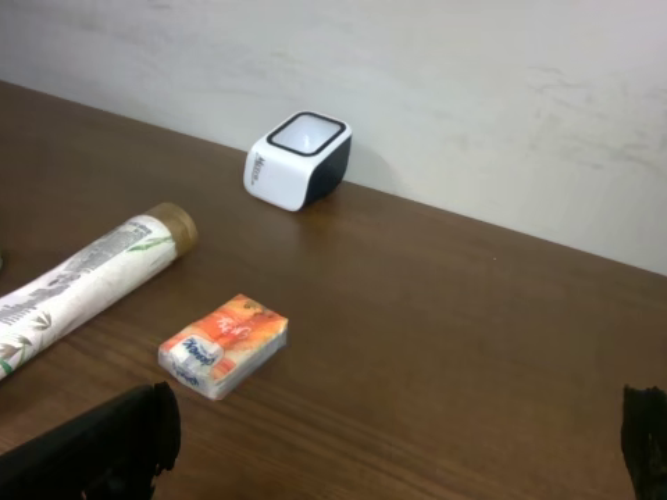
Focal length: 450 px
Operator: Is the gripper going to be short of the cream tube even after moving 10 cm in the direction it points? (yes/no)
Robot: yes
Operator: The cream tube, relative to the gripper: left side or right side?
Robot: left
